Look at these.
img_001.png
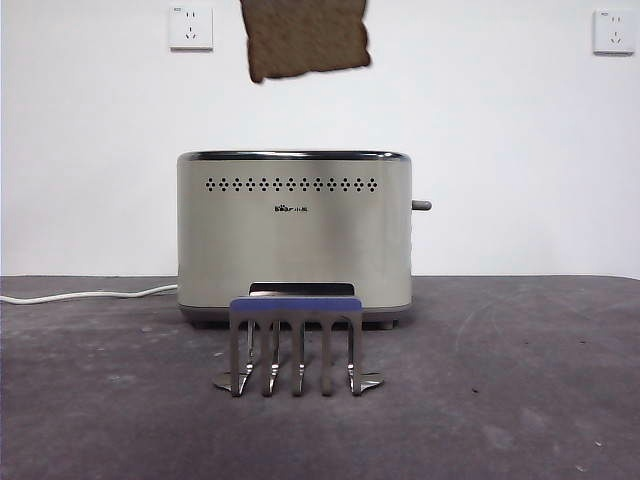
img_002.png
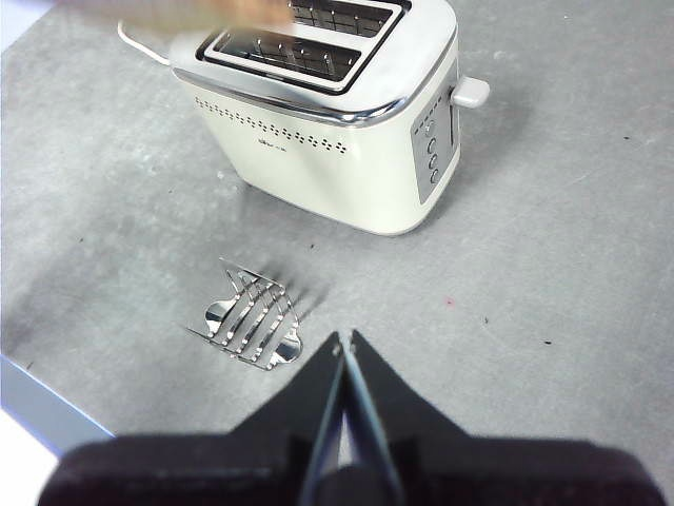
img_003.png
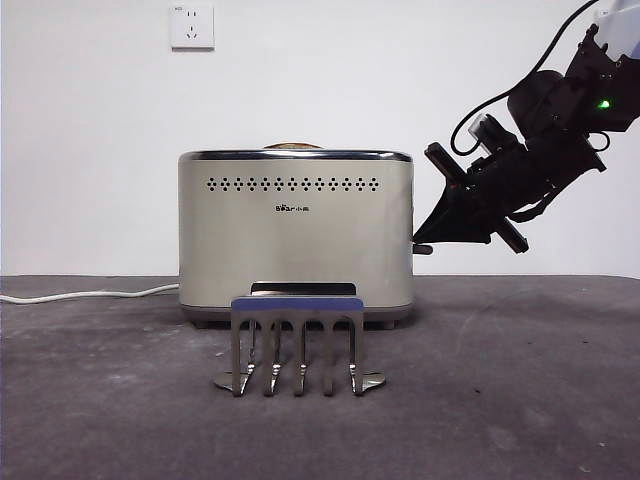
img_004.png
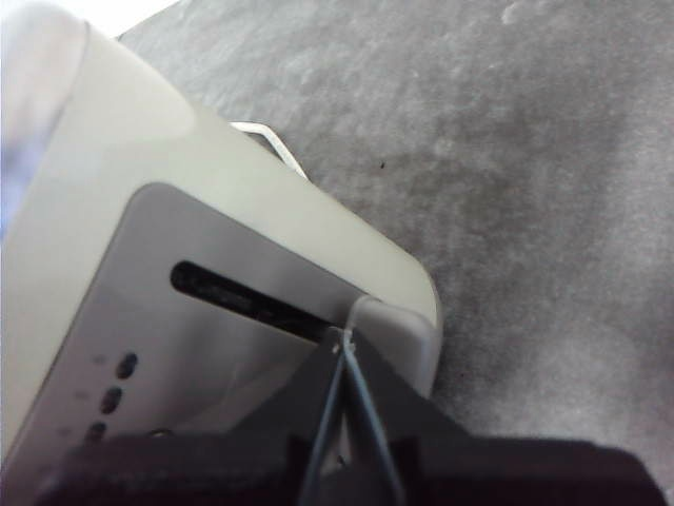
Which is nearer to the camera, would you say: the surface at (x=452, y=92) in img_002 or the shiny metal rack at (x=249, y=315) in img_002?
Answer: The closer one is the surface at (x=452, y=92) in img_002.
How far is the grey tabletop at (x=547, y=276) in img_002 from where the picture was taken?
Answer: 0.439 metres.
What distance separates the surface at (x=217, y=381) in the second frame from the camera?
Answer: Roughly 0.454 metres from the viewpoint.
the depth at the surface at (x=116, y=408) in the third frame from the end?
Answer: About 0.461 metres from the camera.
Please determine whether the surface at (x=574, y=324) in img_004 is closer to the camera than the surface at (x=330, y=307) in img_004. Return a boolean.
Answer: False
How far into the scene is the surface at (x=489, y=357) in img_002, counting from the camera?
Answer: 0.414 metres from the camera.
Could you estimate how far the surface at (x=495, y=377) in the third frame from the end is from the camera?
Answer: 0.405 metres.
